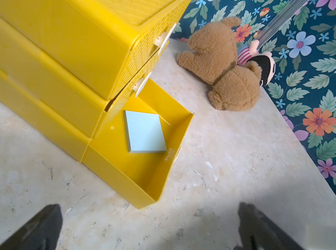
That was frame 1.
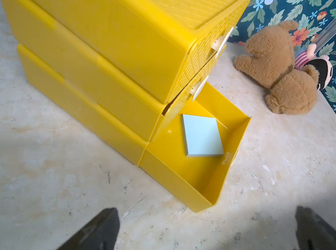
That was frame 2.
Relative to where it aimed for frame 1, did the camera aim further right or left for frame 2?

Left.

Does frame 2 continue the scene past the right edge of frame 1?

No.

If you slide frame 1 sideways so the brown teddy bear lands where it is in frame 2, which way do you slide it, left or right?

Right.

